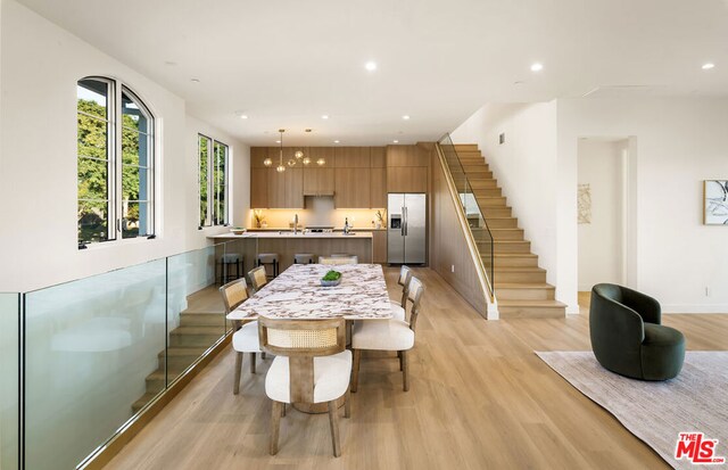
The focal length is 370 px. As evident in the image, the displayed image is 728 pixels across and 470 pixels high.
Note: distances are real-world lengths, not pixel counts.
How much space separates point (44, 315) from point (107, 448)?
2.90 ft

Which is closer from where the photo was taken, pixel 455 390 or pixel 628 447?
pixel 628 447

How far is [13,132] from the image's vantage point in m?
3.02

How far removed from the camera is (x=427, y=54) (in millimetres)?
3895

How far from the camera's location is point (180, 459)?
7.35ft

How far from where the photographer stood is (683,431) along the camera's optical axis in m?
2.47

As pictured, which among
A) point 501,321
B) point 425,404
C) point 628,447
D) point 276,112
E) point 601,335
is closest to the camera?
point 628,447

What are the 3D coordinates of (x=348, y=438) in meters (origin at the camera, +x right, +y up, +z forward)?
(-0.10, -1.33, 2.45)

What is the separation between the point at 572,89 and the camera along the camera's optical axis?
500 centimetres

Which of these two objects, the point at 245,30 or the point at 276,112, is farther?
the point at 276,112

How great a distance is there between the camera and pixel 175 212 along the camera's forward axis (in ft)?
18.2

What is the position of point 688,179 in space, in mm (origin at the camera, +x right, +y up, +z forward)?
(4824, 828, 5551)

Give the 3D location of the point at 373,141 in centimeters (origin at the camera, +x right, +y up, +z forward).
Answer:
(24, 234, 936)

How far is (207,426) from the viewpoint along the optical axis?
2594 millimetres

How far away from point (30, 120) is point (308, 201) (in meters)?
7.33

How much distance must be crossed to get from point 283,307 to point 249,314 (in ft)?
0.82

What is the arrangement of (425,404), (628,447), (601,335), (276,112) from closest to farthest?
(628,447) < (425,404) < (601,335) < (276,112)

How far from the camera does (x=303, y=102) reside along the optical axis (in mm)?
5797

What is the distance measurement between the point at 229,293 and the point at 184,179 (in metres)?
3.73

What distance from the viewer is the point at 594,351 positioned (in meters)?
3.63

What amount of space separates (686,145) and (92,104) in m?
7.92

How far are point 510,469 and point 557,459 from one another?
0.33m

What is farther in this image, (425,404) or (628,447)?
(425,404)
